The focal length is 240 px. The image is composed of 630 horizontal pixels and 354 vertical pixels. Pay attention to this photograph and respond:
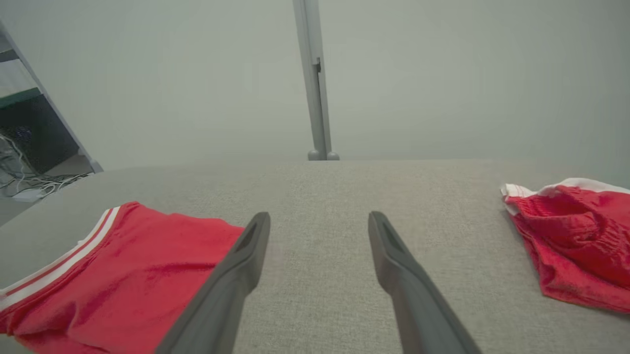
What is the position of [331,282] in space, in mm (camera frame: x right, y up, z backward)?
(17, -83, -230)

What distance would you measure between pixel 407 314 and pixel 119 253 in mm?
292

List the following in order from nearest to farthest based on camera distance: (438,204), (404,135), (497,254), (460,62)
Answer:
(497,254) < (438,204) < (460,62) < (404,135)

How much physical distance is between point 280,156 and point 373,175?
0.498m

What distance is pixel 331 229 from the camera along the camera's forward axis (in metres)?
0.289

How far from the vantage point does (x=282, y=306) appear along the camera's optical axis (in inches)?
8.59

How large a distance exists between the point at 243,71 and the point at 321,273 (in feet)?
2.157

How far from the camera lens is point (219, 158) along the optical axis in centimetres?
89.3

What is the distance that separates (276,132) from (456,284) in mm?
682

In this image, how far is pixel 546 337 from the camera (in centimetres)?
17.4

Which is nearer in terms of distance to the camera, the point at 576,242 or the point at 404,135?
the point at 576,242

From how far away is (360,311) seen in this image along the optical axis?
20.5 centimetres

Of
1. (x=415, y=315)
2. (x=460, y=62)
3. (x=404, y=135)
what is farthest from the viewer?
(x=404, y=135)

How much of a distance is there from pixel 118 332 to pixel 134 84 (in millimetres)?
877

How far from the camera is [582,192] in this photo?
9.05 inches

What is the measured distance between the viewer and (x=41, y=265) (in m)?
0.306

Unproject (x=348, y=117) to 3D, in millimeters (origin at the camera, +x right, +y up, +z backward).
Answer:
(98, 222, -694)

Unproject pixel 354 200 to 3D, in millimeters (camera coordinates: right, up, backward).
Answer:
(55, -7, -331)

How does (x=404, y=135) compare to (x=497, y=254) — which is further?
(x=404, y=135)

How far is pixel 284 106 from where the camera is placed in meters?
0.729

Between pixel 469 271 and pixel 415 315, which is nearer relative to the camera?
pixel 415 315

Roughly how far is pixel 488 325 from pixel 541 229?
0.115 m

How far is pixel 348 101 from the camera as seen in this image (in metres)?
0.669
